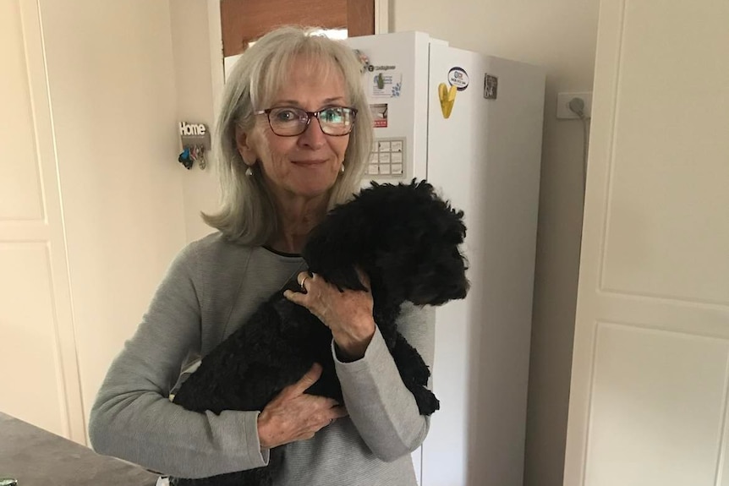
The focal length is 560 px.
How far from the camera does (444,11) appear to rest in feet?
7.09

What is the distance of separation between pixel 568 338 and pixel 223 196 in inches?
61.7

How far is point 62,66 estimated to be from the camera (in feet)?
8.01

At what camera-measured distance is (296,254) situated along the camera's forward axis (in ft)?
3.16

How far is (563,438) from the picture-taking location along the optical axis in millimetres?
2154

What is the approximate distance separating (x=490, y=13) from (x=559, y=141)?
1.76 feet

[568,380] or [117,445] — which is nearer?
[117,445]

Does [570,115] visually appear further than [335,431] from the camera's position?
Yes

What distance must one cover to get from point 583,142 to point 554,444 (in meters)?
1.15

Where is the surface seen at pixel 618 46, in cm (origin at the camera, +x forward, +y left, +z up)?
(140, -63, 49)

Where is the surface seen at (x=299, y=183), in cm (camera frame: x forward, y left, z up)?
(92, 11, 10)

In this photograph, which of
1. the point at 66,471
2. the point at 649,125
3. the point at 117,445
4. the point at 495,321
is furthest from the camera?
the point at 495,321

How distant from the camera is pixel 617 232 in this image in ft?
4.80

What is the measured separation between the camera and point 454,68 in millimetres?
1572

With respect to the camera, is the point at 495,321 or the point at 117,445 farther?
the point at 495,321

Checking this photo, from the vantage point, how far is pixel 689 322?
140cm

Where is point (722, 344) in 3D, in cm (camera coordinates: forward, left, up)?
(137, -87, -25)

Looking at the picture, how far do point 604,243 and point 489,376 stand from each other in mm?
659

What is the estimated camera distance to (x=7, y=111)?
2.29 meters

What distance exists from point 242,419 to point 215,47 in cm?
243

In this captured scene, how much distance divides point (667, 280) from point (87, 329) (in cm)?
242

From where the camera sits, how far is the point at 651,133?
139 cm

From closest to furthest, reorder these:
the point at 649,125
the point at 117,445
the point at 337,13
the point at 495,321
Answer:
the point at 117,445, the point at 649,125, the point at 495,321, the point at 337,13
